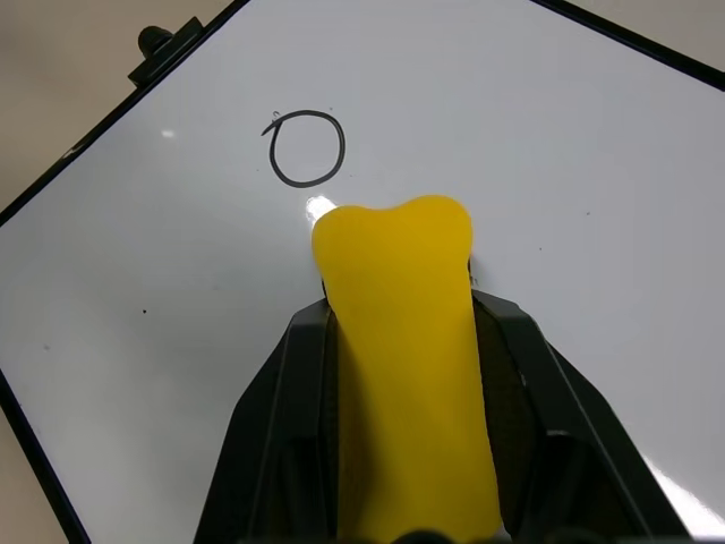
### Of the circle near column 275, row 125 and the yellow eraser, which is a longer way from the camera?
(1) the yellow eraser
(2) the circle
2

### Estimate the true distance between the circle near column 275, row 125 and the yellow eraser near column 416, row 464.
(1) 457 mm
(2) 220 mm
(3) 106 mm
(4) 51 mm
3

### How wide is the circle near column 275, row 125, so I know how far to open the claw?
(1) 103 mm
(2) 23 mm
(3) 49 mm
2

